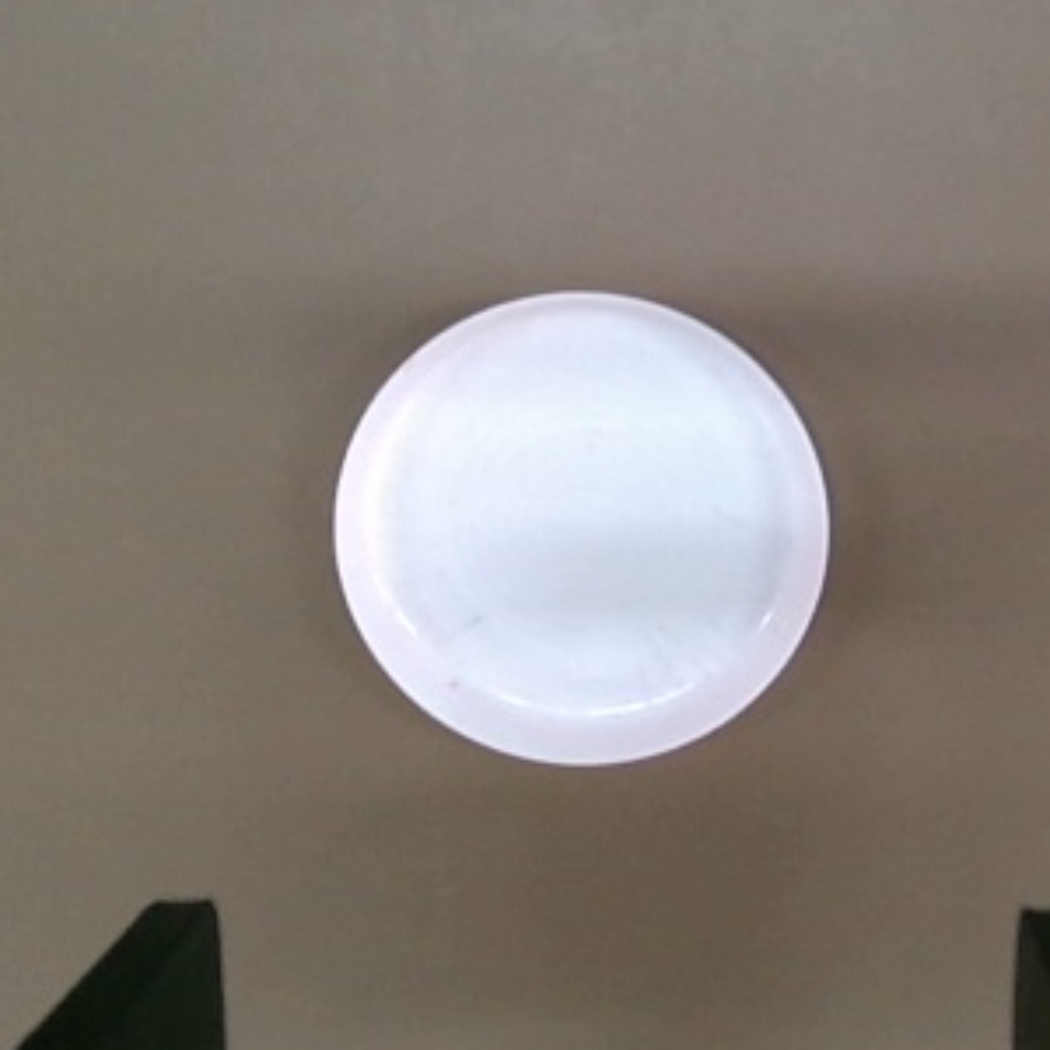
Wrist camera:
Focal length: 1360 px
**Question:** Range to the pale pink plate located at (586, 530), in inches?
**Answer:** 20.8 in.

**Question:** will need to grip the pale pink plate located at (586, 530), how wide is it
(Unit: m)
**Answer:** 0.187 m.

